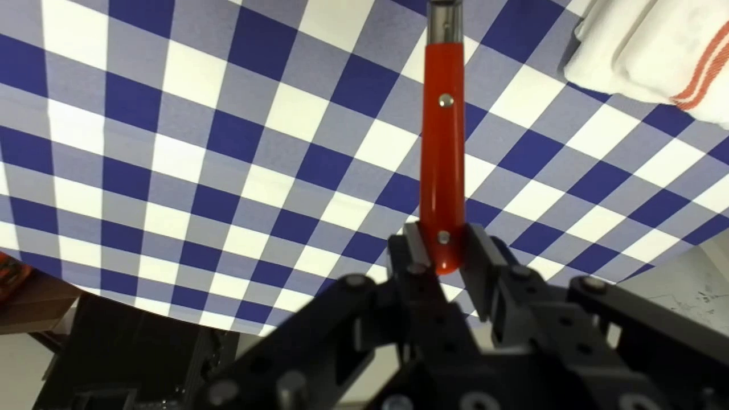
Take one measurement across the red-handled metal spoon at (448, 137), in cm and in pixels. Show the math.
True size ≈ 1.6 cm
Edge pixels: (421, 137), (464, 137)
Size in pixels = 464 - 421 = 43 px
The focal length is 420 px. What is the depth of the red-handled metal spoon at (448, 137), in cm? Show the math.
Distance from the camera = focal length * true size / size in pixels = 420 * 1.6 / 43 = 15.6 cm
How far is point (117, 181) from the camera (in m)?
0.390
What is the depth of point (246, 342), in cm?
143.8
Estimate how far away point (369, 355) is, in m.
0.124
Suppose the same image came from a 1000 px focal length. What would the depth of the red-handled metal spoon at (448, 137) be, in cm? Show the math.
Distance from the camera = focal length * true size / size in pixels = 1000 * 1.6 / 43 = 37.2 cm
